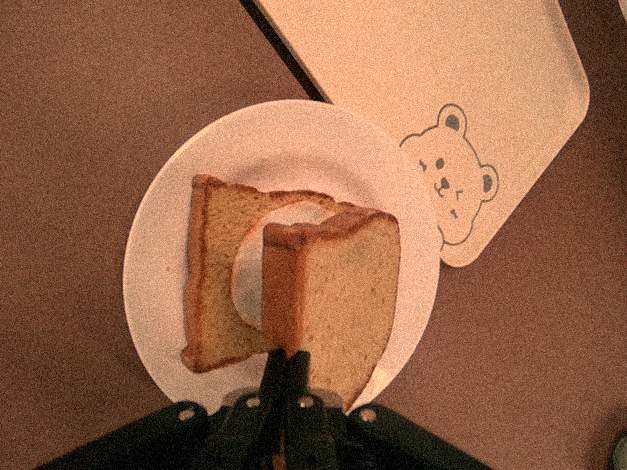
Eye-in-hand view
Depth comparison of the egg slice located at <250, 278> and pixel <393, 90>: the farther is pixel <393, 90>.
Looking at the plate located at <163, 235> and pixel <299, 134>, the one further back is pixel <299, 134>.
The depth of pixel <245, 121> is 0.23 m.
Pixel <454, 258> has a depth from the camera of 0.35 m.
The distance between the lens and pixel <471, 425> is 0.39 m.
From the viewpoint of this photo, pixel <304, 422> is 0.11 m away.
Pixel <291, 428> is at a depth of 0.10 m.
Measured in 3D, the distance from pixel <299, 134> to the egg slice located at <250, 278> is 0.10 m.
